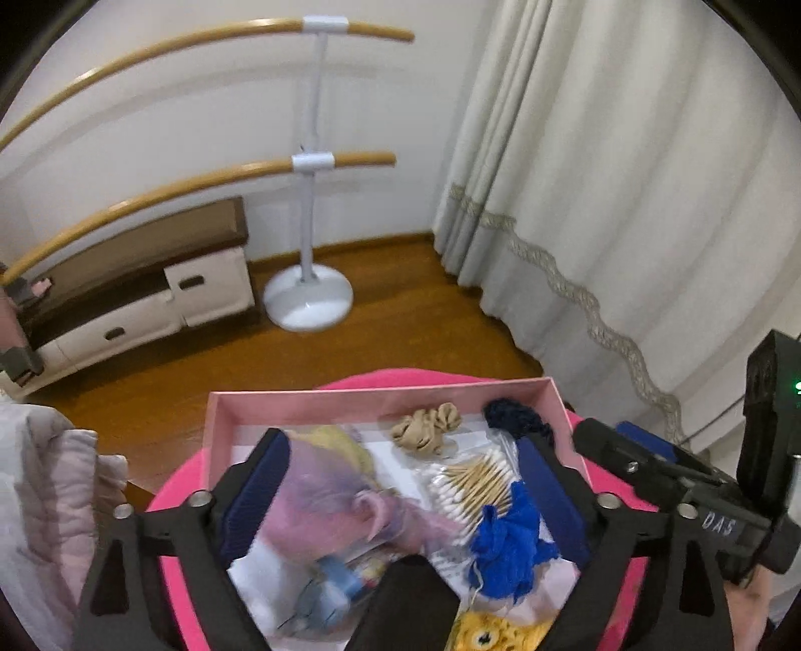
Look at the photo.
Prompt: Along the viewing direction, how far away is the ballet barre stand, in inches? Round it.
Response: 52 inches

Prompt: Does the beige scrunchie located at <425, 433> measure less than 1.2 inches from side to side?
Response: nope

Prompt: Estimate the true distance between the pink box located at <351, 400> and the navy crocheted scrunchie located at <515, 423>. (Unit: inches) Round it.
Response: 7 inches

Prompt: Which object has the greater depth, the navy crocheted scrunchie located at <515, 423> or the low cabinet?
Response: the low cabinet

